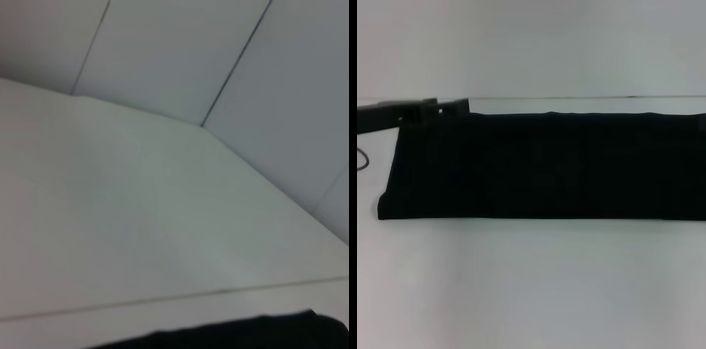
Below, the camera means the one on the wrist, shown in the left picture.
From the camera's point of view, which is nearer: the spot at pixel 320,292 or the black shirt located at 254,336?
The black shirt located at 254,336 is closest.

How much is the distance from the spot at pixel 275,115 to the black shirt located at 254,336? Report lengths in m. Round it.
Looks like 0.66 m.

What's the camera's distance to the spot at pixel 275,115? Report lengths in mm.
1039 mm, roughly.

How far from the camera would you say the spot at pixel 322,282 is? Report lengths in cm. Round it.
69 cm, roughly.

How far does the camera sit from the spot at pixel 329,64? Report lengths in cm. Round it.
Its depth is about 96 cm.

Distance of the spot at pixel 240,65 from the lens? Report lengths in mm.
That's 1115 mm.

